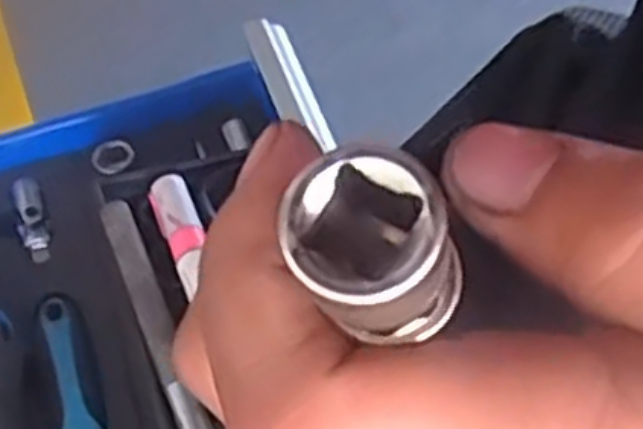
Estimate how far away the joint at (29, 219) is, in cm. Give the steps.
Edge pixels: (22, 177), (40, 263)
Real size: about 4.2 cm
Size in pixels = sqrt((40 - 22)^2 + (263 - 177)^2) = 88 px
Focal length: about 990 px
Depth = focal length * real size / size in pixels = 990 * 4.2 / 88 = 47.2 cm
